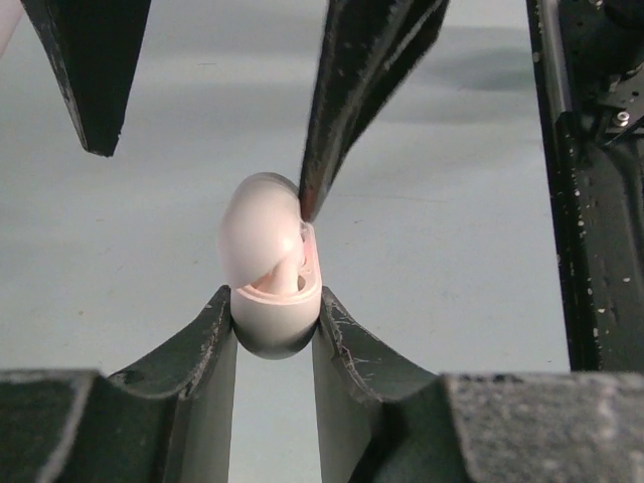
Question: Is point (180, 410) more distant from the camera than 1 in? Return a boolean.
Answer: true

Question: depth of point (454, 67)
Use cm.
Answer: Close to 51.6 cm.

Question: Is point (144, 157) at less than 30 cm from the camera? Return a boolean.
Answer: false

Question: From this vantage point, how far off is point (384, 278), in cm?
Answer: It's 41.7 cm away.

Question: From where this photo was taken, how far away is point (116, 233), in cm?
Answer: About 45.2 cm.

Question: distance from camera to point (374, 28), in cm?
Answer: 10.0 cm, roughly.

